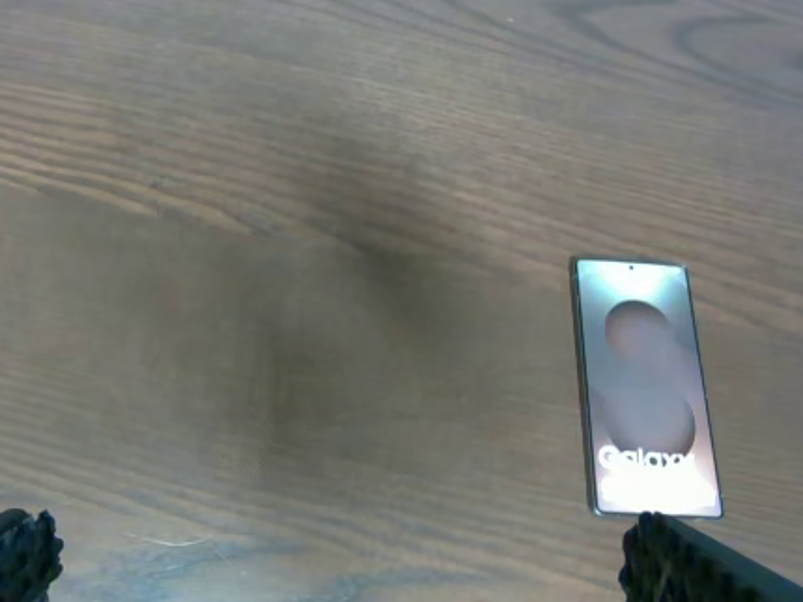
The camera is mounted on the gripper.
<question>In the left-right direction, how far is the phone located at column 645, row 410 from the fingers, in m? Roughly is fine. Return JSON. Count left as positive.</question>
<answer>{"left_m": -0.19}</answer>
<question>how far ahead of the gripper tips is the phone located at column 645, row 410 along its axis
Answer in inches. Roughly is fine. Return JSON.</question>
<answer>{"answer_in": 10}</answer>
